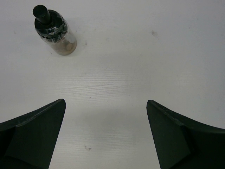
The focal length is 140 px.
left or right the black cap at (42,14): left
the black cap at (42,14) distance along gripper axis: 6.2 in
